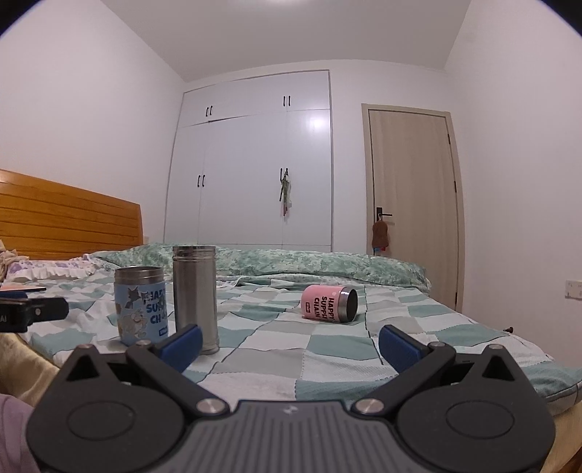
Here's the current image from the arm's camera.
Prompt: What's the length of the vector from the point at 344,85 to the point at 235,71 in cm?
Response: 130 cm

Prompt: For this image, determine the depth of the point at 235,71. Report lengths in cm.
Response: 255 cm

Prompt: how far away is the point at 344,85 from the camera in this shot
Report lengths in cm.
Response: 234 cm

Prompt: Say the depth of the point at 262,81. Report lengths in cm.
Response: 249 cm

